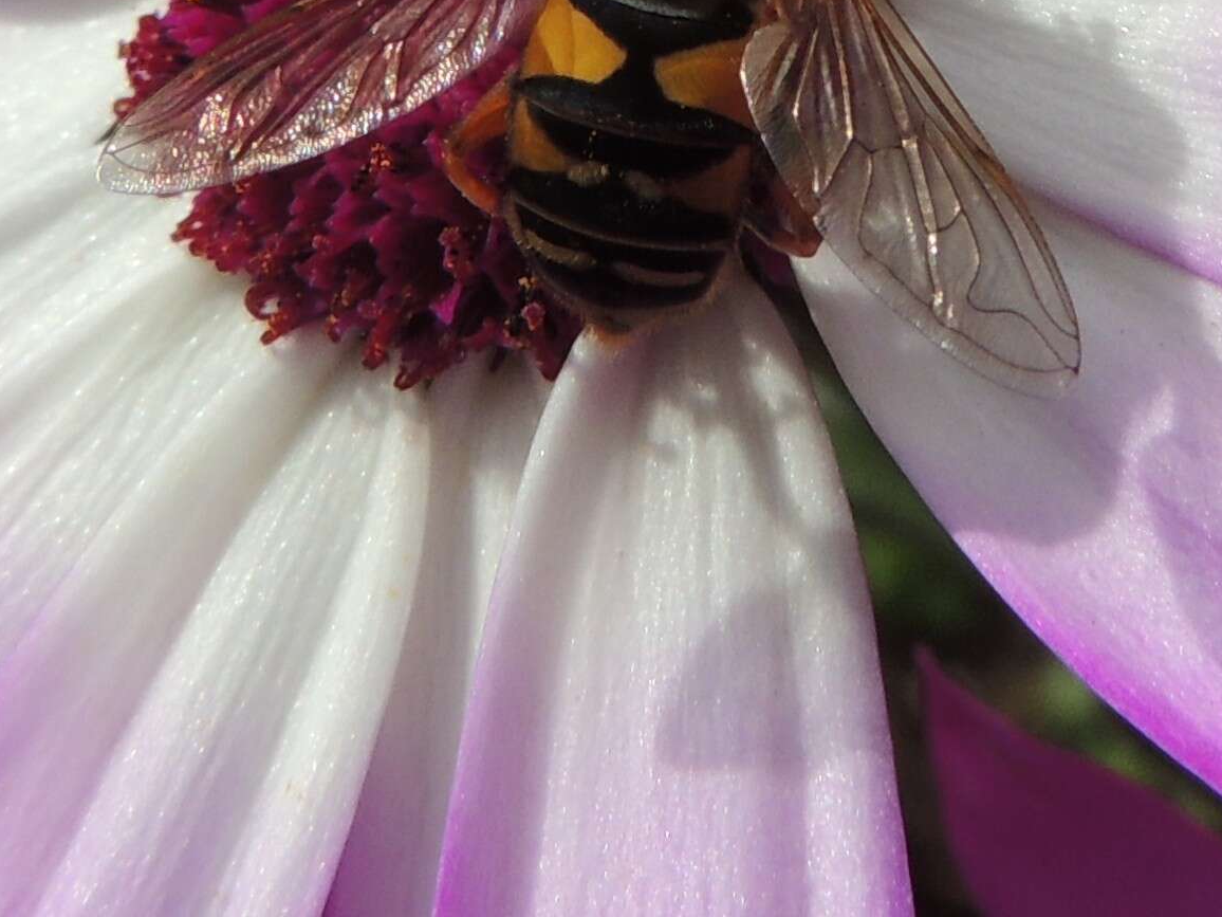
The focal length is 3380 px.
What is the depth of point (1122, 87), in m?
0.064
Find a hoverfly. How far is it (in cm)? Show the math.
Location: (655, 65)
Edges: (223, 42), (987, 144)
Apparent size = √((987 − 223)² + (144 − 42)²) = 771 px
True size ≈ 1.4 cm
Distance = focal length × true size ÷ apparent size = 3380 × 1.4 ÷ 771 = 6.1 cm
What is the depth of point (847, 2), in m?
0.060
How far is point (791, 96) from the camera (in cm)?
5.9
